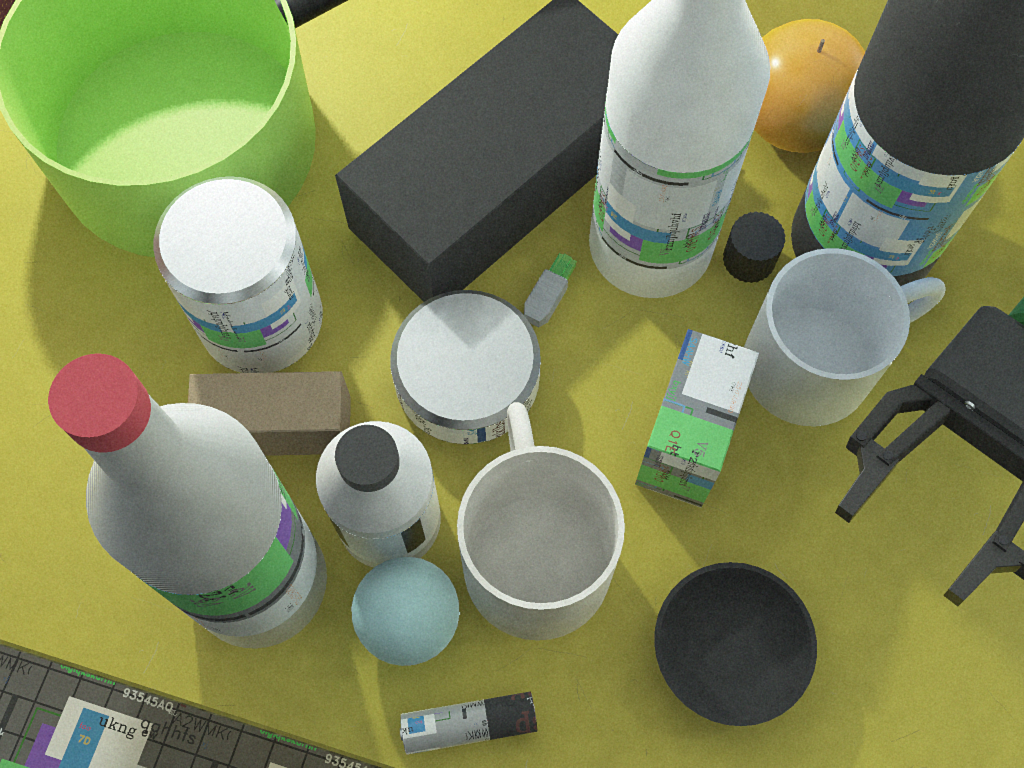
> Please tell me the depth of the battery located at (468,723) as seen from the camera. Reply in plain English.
Its depth is about 667 millimeters.
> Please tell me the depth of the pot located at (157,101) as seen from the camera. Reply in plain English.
Its depth is about 818 millimeters.
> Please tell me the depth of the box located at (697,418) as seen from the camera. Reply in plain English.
Its depth is about 671 millimeters.
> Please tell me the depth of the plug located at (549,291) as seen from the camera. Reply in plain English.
Its depth is about 760 millimeters.
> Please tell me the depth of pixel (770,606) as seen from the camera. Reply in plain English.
Its depth is about 700 millimeters.
